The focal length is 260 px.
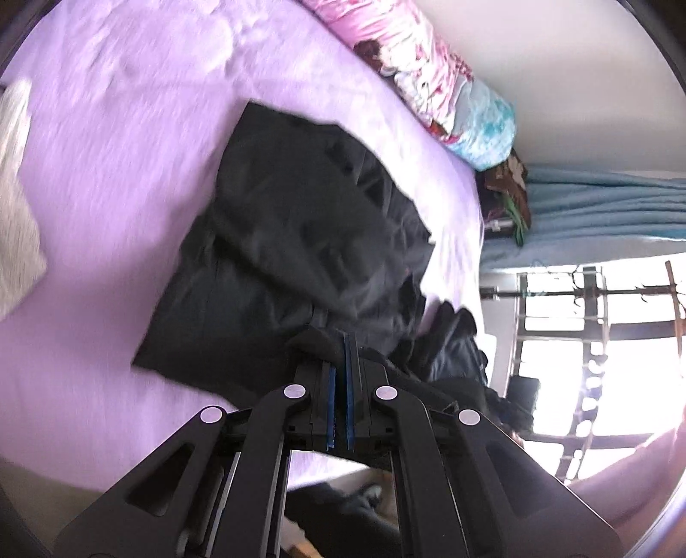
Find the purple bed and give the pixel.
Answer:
[112,142]

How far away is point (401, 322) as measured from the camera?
55.4cm

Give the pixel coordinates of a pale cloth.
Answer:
[17,215]

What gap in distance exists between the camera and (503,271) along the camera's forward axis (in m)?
1.266

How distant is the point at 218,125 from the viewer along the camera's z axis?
326 millimetres

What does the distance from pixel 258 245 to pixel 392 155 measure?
48.8cm

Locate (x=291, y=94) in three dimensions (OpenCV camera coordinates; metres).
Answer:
(-0.095, -0.360, 0.415)

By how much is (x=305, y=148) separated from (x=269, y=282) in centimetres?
22.8

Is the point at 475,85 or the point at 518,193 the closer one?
the point at 475,85

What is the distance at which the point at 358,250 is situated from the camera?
450 mm

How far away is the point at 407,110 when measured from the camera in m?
0.715

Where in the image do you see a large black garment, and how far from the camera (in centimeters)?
[296, 249], 37.2 centimeters

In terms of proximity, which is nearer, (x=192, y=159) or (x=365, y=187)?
(x=192, y=159)

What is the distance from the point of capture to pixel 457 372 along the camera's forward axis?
28.76 inches

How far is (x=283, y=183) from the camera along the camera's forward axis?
381 mm

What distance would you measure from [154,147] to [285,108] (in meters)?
0.252

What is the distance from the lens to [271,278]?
1.141ft

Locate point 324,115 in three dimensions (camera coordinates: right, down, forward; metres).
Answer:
(-0.034, -0.343, 0.474)

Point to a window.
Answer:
(600,344)

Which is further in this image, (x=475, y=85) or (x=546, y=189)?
(x=546, y=189)

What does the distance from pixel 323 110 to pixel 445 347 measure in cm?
66.3
